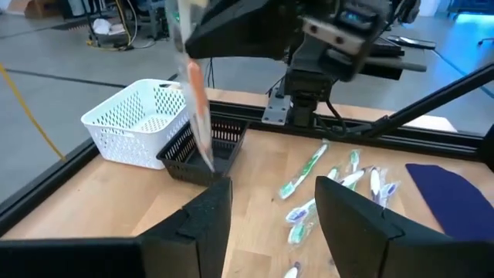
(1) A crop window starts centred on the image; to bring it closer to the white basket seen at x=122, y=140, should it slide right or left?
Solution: Left.
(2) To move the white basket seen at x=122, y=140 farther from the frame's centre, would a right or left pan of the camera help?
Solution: Right.
